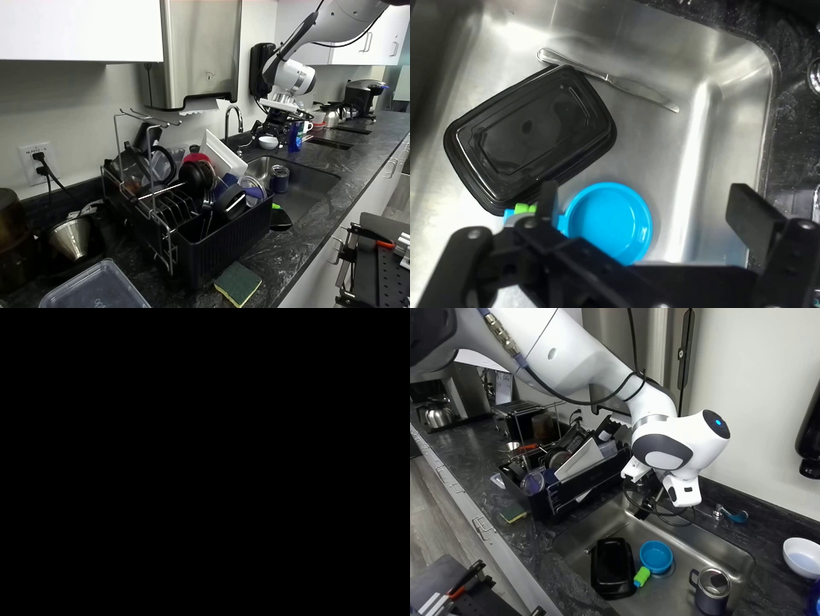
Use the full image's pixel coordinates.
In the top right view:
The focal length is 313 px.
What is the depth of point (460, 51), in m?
0.418
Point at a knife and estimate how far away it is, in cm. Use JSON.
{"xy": [608, 78], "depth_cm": 45.7}
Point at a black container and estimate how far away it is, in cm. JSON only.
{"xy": [531, 137], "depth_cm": 38.3}
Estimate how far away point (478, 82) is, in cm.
42.8
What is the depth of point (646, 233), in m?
0.415
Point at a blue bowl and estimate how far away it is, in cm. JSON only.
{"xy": [608, 220], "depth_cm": 43.9}
